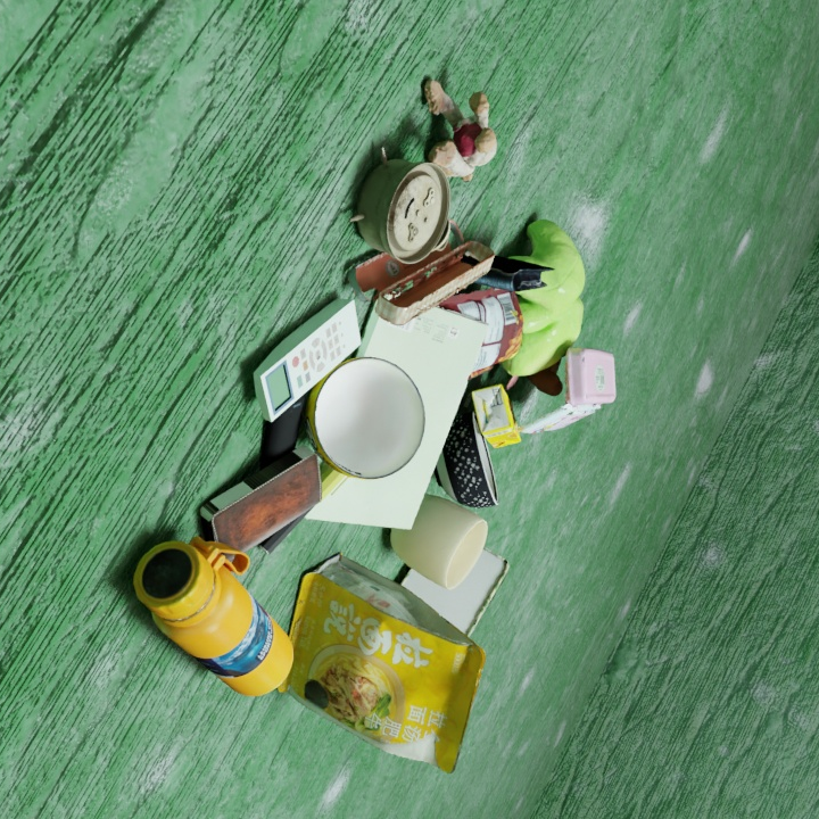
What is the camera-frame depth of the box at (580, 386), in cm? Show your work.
Edge pixels: (586, 348), (535, 434)
Real size parallel to the image plane ≈ 13.3 cm
Size in the image = sqrt((586 - 535)^2 + (434 - 348)^2) = 100 px
Focal length ≈ 1040 px
Distance from the camera = focal length * real size / size in the image = 1040 * 13.3 / 100 = 138.3 cm
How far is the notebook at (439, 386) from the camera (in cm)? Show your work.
Edge pixels: (434, 307), (360, 525)
Real size parallel to the image plane ≈ 24.6 cm
Size in the image = sqrt((434 - 360)^2 + (525 - 307)^2) = 230 px
Distance from the camera = focal length * real size / size in the image = 1040 * 24.6 / 230 = 111.2 cm
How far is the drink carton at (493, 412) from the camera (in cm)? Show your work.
Edge pixels: (484, 387), (505, 446)
Real size parallel to the image plane ≈ 8.1 cm
Size in the image = sqrt((505 - 484)^2 + (446 - 387)^2) = 63 px
Distance from the camera = focal length * real size / size in the image = 1040 * 8.1 / 63 = 133.7 cm
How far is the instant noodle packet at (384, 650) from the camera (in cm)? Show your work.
Edge pixels: (294, 605), (471, 709)
Real size parallel to the image plane ≈ 22.4 cm
Size in the image = sqrt((471 - 294)^2 + (709 - 605)^2) = 205 px
Distance from the camera = focal length * real size / size in the image = 1040 * 22.4 / 205 = 113.6 cm
